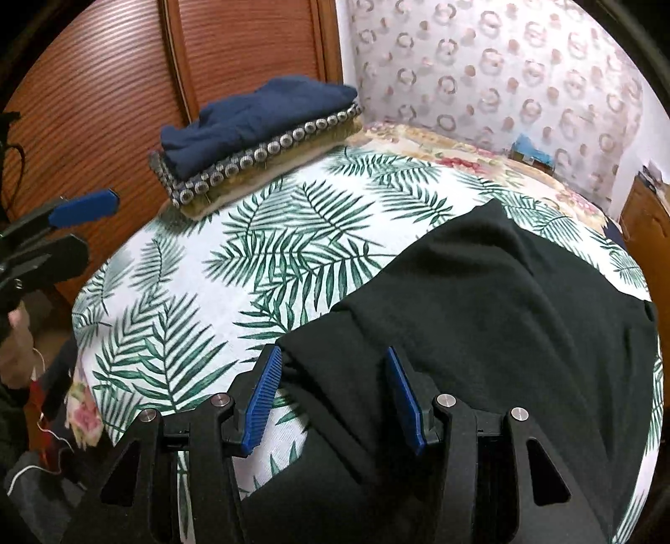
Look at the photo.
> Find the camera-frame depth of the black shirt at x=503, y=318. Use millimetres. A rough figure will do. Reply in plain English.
Close to 144 millimeters.
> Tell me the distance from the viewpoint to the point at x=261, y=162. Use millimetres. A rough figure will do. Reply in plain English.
Its depth is about 292 millimeters.
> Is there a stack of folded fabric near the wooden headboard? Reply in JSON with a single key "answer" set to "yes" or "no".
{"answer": "yes"}
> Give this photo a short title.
Gripper over black cloth on bed
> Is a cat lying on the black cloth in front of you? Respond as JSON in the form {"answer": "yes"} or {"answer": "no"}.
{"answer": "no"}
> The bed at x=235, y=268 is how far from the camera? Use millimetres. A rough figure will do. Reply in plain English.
The depth is 230 millimeters.
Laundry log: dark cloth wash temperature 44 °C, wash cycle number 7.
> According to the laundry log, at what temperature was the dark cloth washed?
The dark cloth was washed at 44 °C.
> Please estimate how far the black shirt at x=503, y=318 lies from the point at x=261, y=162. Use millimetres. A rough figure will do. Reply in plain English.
About 303 millimeters, straight-line.
